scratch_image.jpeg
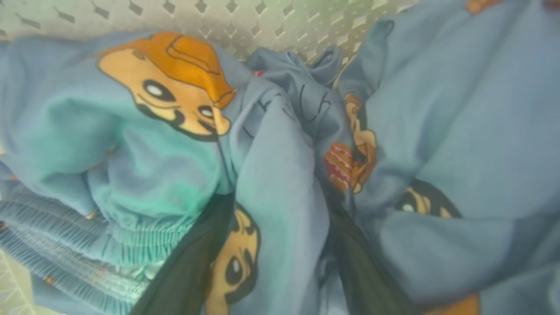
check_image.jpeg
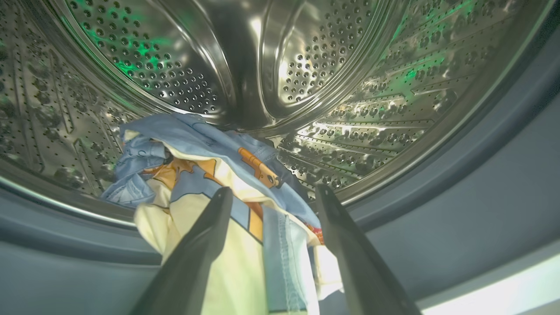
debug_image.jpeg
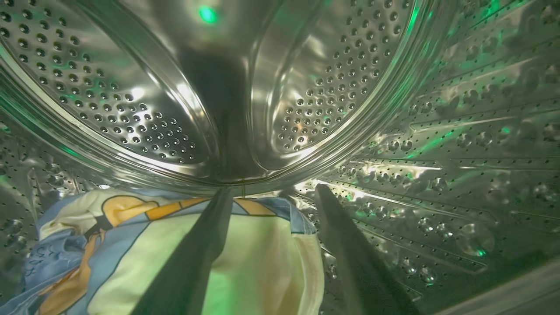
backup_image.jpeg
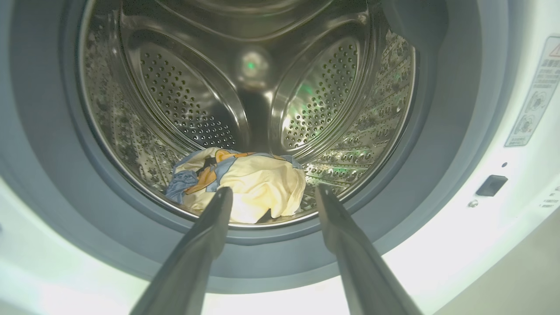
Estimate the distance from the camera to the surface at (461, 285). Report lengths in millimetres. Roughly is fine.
279 mm
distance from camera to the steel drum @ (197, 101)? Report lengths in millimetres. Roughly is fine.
471 mm
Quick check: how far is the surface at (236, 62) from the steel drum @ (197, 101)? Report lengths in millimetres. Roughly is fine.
124 mm
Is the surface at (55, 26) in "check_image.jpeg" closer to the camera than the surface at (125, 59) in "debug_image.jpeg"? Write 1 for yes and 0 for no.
0
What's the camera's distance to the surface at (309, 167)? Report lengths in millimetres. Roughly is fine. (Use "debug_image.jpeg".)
343 mm
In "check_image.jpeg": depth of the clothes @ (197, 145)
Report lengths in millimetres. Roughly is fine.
184 mm
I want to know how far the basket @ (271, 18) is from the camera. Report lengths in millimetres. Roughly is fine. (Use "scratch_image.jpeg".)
123 mm
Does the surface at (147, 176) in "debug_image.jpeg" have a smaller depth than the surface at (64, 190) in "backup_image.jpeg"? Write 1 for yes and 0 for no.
0
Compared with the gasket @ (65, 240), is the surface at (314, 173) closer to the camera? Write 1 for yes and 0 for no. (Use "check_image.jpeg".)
0
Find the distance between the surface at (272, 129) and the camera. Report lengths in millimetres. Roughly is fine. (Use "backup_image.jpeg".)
519 mm
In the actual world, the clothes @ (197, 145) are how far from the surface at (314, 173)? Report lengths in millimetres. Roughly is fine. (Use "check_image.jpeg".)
205 mm
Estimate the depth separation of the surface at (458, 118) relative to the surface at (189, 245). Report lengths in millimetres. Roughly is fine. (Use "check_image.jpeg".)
67 mm
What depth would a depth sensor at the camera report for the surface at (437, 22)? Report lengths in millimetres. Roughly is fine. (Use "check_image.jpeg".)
263 mm
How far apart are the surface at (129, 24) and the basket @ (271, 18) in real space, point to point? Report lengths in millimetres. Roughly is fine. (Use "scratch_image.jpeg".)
77 mm
